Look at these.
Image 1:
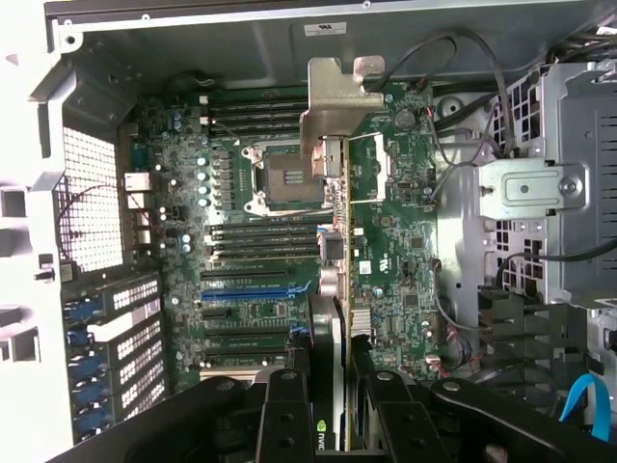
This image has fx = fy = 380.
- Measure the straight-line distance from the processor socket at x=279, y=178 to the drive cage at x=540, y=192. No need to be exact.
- 23 cm.
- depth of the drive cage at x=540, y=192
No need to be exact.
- 30 cm.
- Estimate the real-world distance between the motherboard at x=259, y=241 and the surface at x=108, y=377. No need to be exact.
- 18 cm.
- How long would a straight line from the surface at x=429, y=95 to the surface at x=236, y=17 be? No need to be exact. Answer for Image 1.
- 22 cm.
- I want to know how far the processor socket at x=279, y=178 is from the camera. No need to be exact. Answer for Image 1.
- 38 cm.
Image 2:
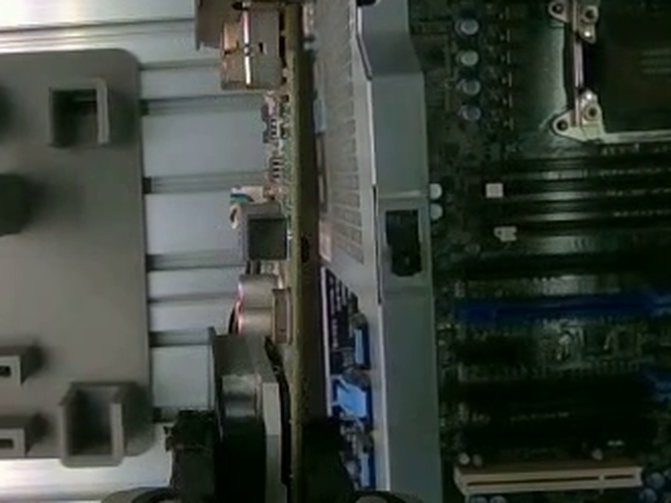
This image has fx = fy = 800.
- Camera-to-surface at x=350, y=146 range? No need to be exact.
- 28 cm.
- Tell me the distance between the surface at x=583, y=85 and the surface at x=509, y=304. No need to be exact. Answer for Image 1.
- 18 cm.
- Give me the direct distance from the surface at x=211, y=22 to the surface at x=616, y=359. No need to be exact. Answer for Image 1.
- 39 cm.
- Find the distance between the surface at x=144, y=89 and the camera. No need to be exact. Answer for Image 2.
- 39 cm.
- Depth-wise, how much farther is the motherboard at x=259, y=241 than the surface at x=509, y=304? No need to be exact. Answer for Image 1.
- 7 cm.
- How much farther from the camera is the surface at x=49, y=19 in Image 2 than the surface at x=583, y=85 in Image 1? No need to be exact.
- 10 cm.
